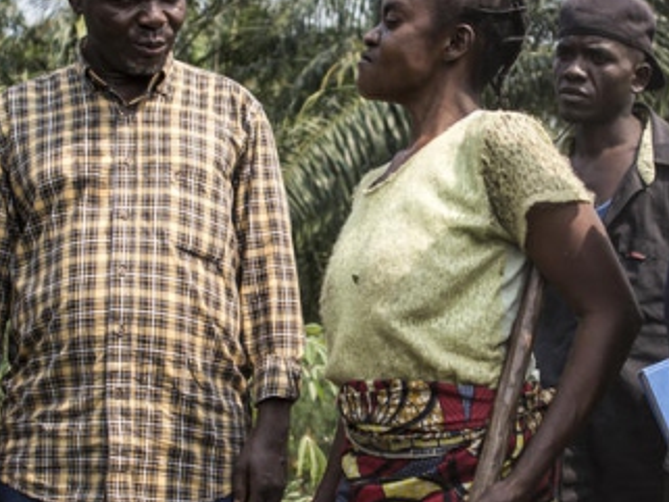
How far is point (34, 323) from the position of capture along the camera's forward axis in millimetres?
2098

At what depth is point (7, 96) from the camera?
2184 mm

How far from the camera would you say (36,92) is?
2.17m

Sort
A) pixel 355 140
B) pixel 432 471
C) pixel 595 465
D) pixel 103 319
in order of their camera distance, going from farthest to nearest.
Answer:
pixel 355 140, pixel 595 465, pixel 103 319, pixel 432 471

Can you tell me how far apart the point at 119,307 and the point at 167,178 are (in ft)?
0.68

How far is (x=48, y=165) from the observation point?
2.11 m

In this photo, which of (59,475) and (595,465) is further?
(595,465)

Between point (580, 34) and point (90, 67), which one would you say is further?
point (580, 34)

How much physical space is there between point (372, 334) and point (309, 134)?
9.12 m

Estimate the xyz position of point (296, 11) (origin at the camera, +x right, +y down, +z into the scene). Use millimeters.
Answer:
(-308, -1921, 11841)

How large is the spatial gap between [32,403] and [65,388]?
66 millimetres

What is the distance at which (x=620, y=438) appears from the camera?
2.49 meters

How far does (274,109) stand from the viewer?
12.1 meters

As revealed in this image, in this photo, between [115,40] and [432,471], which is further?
[115,40]

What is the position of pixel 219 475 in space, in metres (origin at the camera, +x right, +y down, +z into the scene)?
(-0.17, 0.32, 2.09)

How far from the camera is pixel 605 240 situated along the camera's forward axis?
178 cm

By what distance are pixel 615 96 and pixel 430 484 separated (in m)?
1.16

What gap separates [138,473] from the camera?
200 centimetres

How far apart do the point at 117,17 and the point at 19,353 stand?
20.1 inches

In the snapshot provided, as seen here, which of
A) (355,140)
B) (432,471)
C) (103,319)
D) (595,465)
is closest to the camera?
(432,471)

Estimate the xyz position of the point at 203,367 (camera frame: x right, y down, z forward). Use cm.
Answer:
(-19, 17, 210)

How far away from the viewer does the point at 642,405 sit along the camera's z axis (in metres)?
2.52

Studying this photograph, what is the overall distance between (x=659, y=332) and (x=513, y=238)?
868mm
